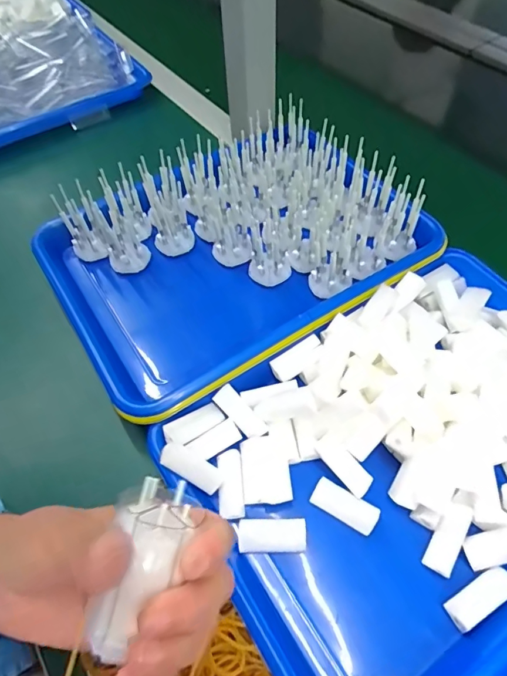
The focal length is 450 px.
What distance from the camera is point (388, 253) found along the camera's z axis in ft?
1.42

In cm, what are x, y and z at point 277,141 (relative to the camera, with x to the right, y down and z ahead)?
(2.6, -21.5, 49.7)

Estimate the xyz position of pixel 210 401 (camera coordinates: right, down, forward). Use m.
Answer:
(-0.033, 0.049, 0.347)

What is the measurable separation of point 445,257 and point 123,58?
0.55 m

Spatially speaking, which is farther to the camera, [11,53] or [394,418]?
[11,53]

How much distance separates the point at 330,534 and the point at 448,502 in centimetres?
8.3

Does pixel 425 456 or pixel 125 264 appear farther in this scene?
pixel 125 264

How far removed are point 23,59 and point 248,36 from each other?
358 mm

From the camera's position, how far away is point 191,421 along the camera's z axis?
0.34 metres

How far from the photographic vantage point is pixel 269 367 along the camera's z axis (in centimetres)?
36.3

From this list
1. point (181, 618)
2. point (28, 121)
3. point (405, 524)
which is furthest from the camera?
point (28, 121)

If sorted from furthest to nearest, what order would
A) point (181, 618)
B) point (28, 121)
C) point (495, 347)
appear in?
point (28, 121)
point (495, 347)
point (181, 618)

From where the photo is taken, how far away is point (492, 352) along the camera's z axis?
346 mm

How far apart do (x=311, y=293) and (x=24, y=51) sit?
56.9 cm

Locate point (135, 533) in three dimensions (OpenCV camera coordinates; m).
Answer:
(-0.048, 0.079, 0.184)

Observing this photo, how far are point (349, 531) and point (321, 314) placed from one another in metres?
0.16

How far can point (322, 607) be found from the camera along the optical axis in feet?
0.95

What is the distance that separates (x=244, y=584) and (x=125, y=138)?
61.5 cm

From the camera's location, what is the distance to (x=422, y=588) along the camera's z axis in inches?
11.58

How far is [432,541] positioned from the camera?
0.30 meters

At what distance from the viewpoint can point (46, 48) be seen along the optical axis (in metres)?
0.62

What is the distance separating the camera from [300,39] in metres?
1.31

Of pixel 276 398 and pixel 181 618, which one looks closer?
pixel 181 618
